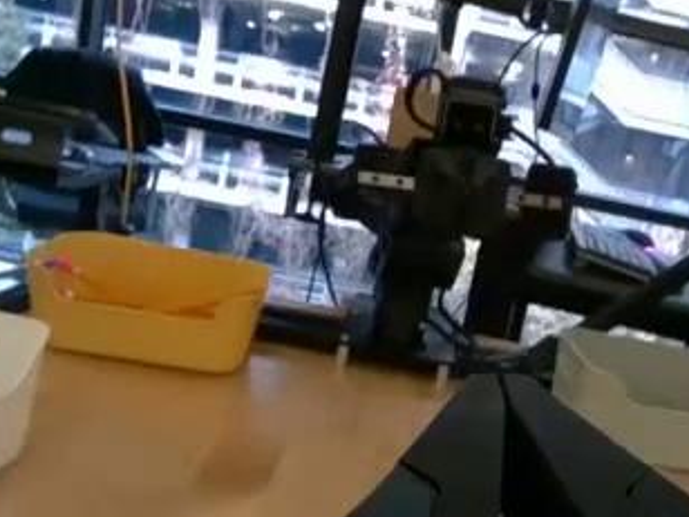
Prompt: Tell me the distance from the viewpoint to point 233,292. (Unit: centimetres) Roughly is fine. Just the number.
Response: 77

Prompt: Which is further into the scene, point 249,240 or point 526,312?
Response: point 249,240

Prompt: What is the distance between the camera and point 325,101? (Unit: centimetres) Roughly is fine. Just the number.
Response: 125

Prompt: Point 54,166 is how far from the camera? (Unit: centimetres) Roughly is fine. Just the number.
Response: 201

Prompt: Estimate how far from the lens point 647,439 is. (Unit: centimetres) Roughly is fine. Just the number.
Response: 62

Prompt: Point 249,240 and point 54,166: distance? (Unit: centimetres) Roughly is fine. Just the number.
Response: 135

